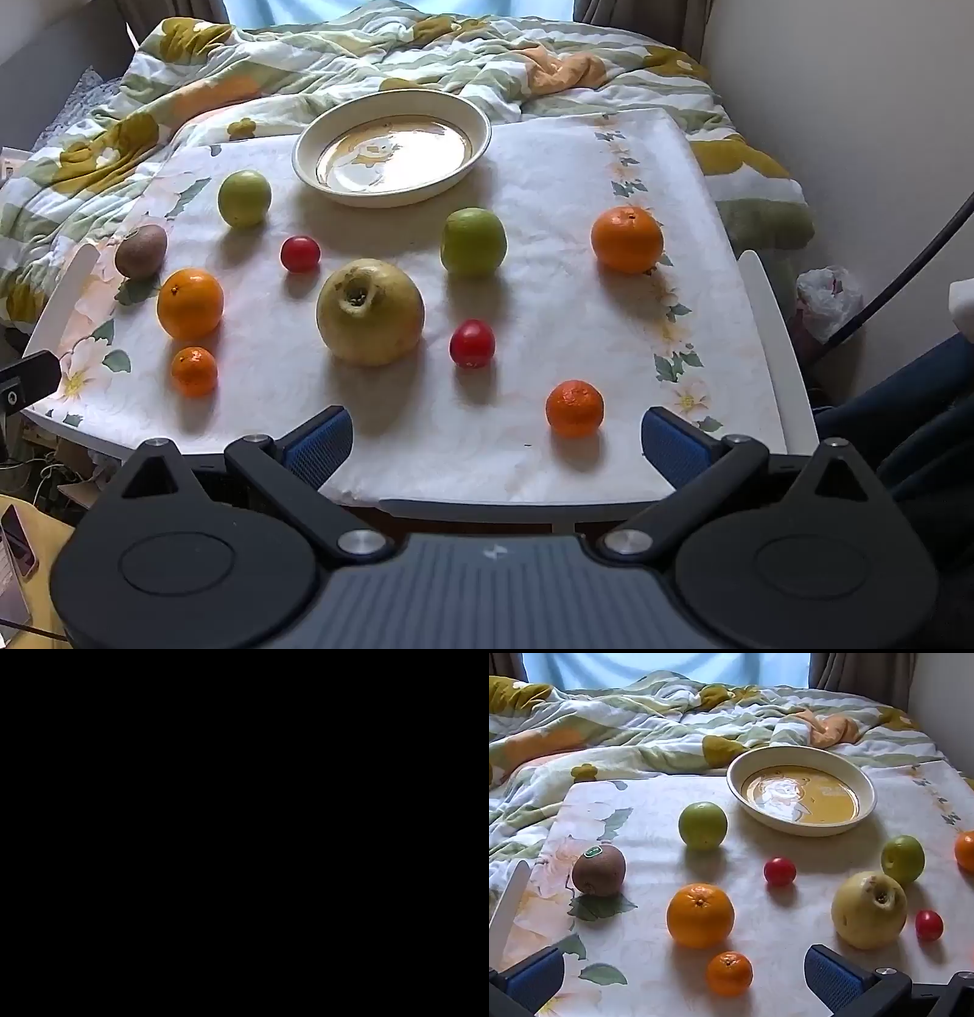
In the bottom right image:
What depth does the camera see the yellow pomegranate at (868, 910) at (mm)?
I'd say 284 mm.
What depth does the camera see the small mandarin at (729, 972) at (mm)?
I'd say 278 mm.
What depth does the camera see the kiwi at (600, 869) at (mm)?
I'd say 356 mm.
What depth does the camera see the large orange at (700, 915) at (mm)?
I'd say 302 mm.
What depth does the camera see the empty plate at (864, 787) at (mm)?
I'd say 456 mm.
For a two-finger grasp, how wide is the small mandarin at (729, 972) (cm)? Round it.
About 4 cm.
